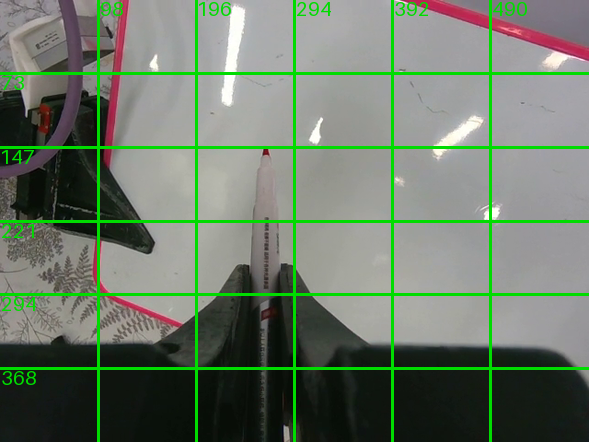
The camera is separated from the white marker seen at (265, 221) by 13.5 centimeters.
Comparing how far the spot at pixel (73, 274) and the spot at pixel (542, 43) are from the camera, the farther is the spot at pixel (73, 274).
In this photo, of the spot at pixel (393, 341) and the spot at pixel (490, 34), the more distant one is the spot at pixel (393, 341).
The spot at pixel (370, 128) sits 26.0 centimeters from the camera.
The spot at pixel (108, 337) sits 36.5 centimeters from the camera.
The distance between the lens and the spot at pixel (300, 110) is 26.2 centimeters.
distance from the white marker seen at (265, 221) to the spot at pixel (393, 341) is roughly 22.8 centimeters
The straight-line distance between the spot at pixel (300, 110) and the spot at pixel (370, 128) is 4.7 centimeters.
